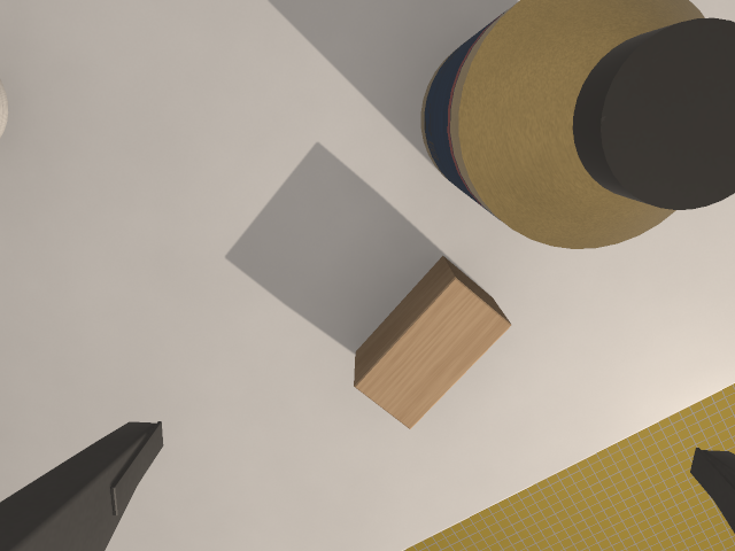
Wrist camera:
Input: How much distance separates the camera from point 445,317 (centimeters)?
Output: about 21.1cm
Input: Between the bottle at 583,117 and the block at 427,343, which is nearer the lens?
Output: the bottle
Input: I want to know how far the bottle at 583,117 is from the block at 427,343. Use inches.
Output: about 5.0in
